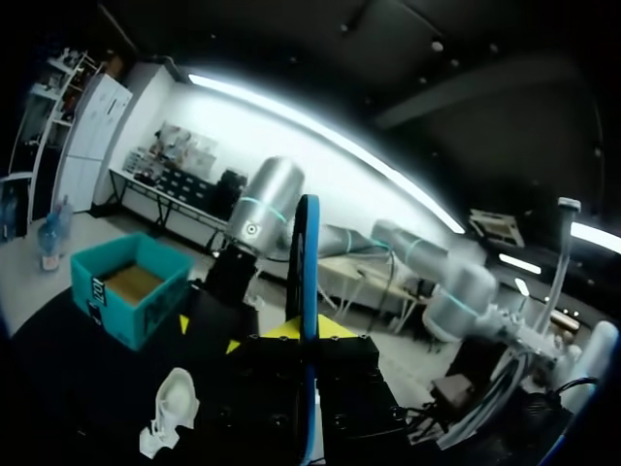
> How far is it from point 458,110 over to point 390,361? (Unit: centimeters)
approximately 343.0 centimeters
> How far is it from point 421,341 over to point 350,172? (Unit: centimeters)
approximately 358.8 centimeters
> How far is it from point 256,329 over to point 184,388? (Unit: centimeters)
approximately 46.3 centimeters
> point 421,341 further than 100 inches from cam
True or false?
true
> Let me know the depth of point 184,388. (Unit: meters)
approximately 0.290 meters
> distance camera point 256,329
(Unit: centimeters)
approximately 74.7 centimeters
